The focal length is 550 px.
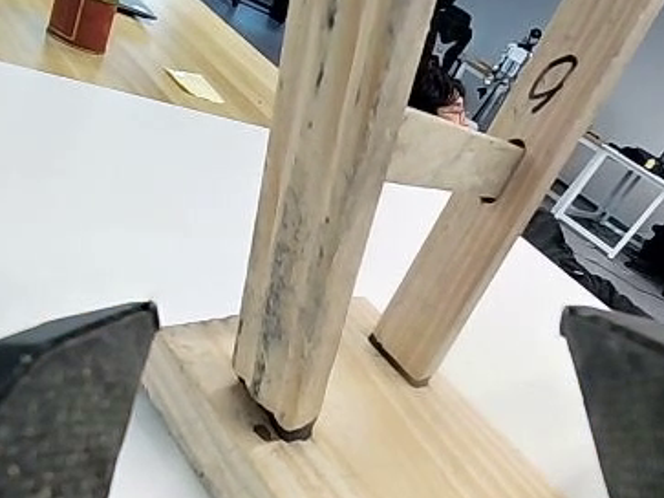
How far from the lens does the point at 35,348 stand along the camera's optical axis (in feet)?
0.218

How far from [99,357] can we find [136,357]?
11 millimetres

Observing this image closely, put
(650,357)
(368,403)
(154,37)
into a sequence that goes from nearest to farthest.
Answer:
(650,357) → (368,403) → (154,37)

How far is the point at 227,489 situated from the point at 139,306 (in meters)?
0.114

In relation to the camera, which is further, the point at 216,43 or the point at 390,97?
the point at 216,43

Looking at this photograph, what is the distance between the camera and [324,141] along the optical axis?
5.78 inches

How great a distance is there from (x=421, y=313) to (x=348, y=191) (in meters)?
0.131

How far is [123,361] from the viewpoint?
8.5 cm

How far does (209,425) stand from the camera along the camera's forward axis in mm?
187

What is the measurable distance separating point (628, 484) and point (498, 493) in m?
0.172

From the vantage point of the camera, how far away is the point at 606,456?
0.080 m

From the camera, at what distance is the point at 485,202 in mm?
242

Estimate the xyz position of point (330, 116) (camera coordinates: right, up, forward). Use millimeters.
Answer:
(0, 34, 143)

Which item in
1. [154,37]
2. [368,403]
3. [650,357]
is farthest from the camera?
[154,37]

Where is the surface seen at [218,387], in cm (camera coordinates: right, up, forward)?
(-4.0, -5.0, 19.7)

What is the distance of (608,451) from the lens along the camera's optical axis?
79 mm

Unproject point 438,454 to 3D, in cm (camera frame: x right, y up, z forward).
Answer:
(4.5, -8.7, 22.9)

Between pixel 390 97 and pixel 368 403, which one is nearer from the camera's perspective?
pixel 390 97

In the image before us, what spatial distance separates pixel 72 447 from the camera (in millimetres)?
71

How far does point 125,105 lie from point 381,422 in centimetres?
32.2

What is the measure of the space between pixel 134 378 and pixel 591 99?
0.654 ft

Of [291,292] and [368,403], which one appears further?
[368,403]

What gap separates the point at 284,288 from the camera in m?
0.171
